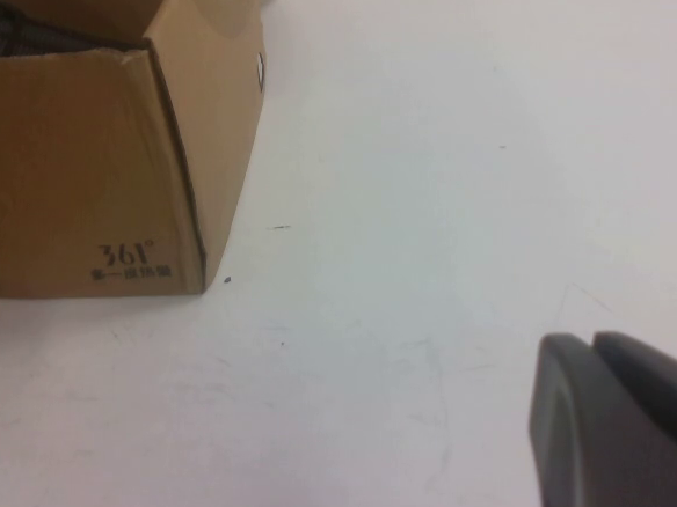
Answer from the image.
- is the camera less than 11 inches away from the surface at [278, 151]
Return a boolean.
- False
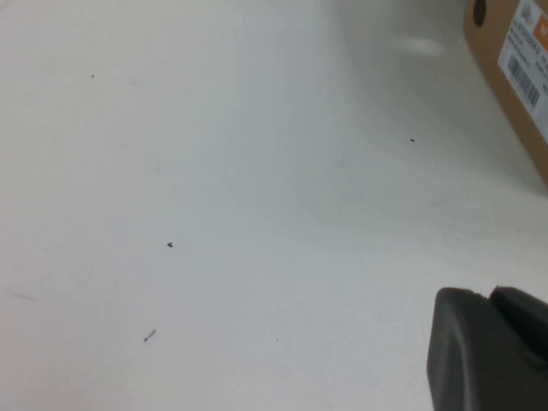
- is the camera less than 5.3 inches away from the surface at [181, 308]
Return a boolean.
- False
